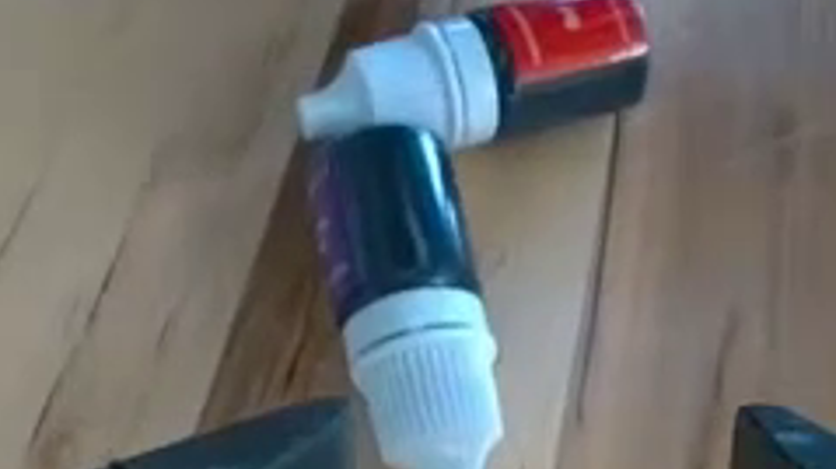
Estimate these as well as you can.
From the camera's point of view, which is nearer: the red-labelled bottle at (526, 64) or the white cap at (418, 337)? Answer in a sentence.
Of the red-labelled bottle at (526, 64) and the white cap at (418, 337), the camera is closer to the white cap.

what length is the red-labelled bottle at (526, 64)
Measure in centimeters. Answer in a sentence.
Judging from the image, the red-labelled bottle at (526, 64) is about 4.9 centimeters long.

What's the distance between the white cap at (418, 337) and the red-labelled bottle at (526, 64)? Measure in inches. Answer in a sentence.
distance from the white cap at (418, 337) to the red-labelled bottle at (526, 64) is roughly 1.7 inches

